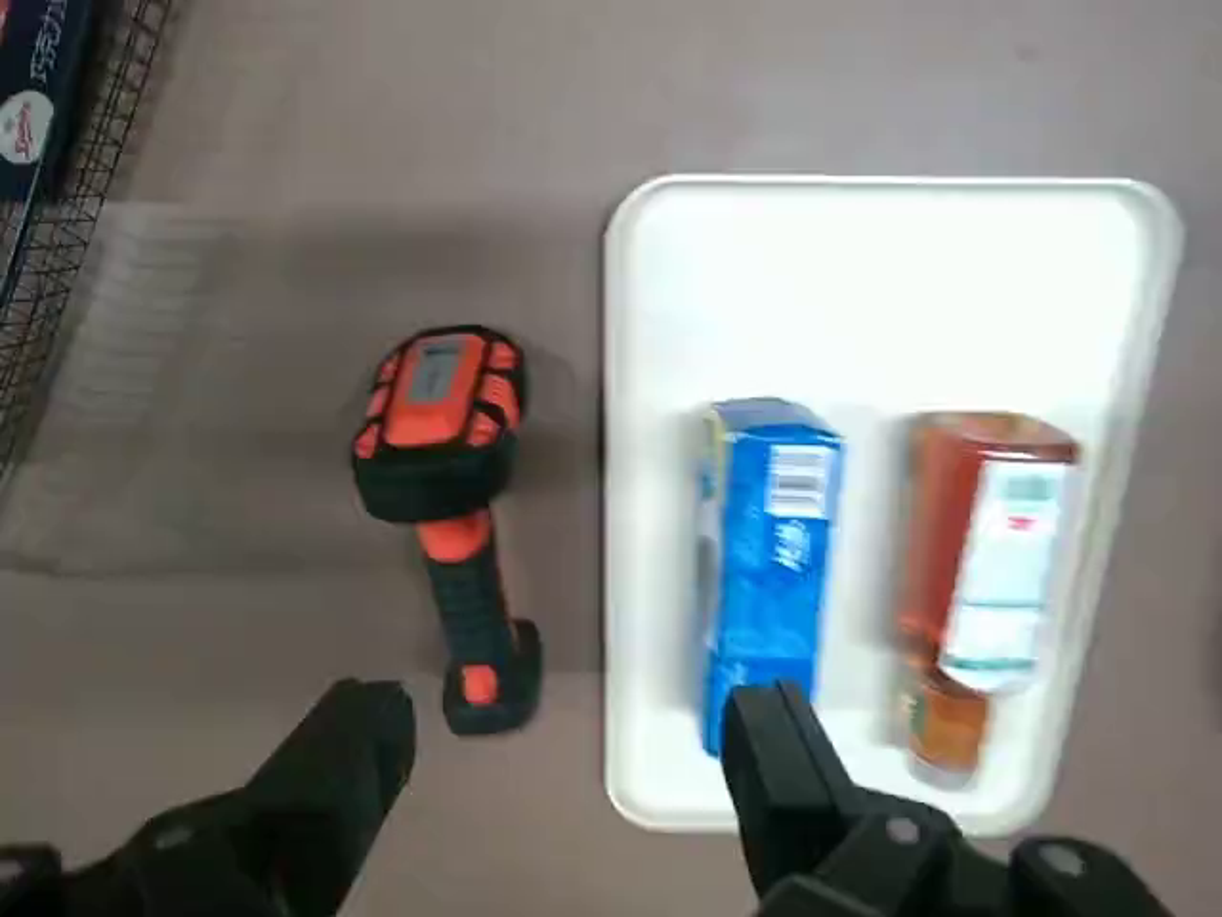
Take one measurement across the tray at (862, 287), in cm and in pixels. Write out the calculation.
Physical size ≈ 27.8 cm
Opposite edges: (601, 503), (1119, 508)
Apparent size = √((1119 - 601)² + (508 - 503)²) = 518 px
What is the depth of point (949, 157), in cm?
34.0
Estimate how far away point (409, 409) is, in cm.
31.5
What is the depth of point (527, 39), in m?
0.328
